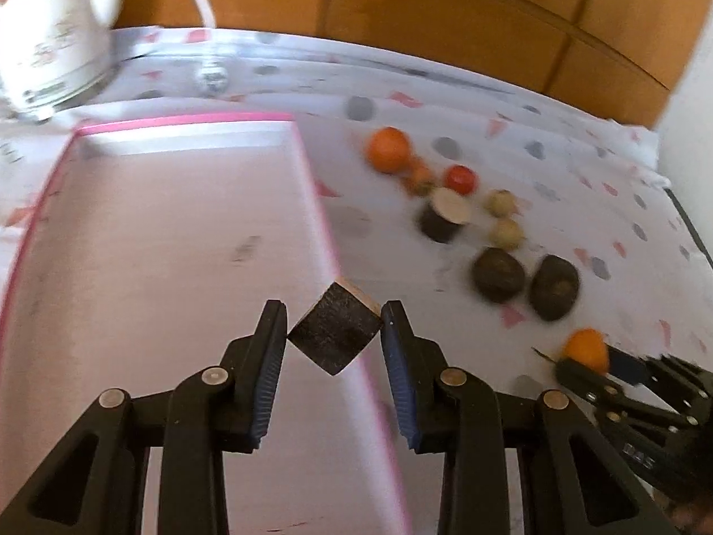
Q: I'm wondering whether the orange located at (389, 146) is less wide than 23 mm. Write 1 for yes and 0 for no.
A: 0
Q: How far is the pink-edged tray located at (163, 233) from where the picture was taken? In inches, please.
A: 8 in.
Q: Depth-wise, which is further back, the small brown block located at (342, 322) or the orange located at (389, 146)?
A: The orange.
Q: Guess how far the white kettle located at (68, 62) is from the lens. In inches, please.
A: 10 in.
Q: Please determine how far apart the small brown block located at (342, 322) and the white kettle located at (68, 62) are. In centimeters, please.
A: 38 cm.
